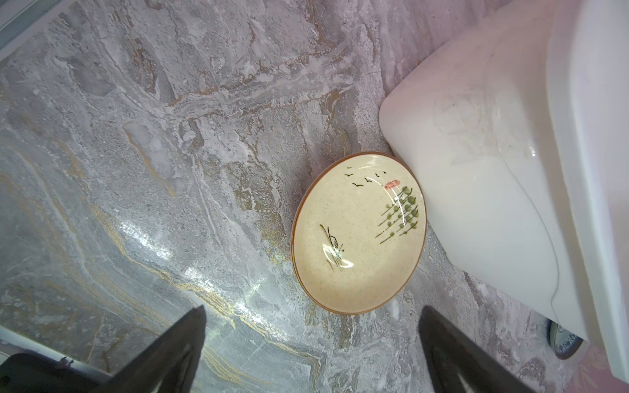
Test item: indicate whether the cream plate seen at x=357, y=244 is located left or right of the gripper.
Right
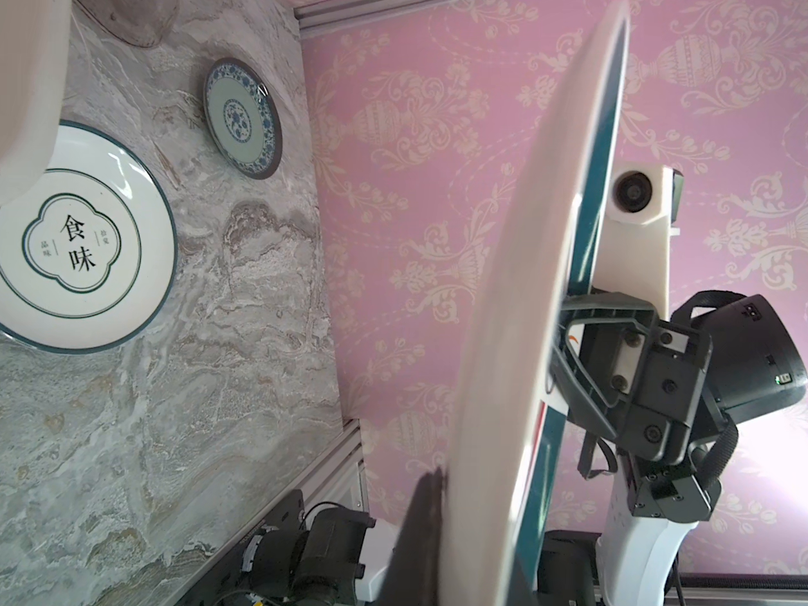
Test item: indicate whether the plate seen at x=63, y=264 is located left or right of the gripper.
Left
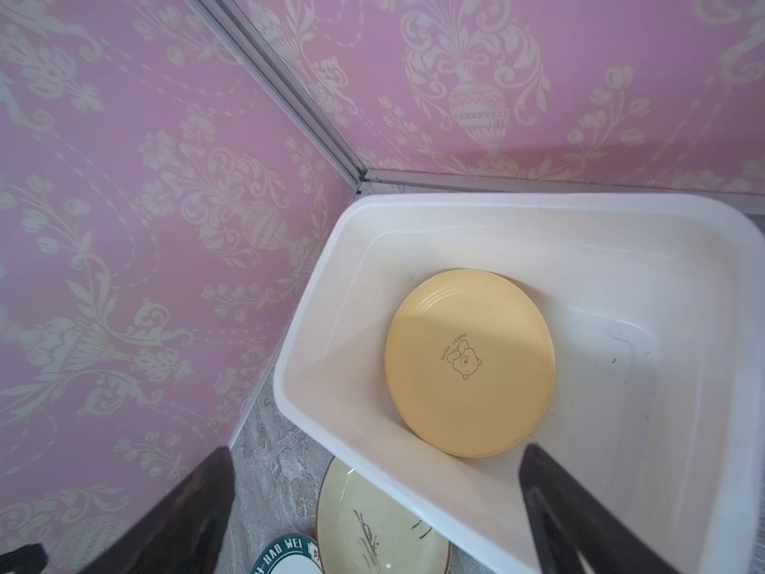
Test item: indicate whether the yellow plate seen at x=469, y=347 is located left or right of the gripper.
Right
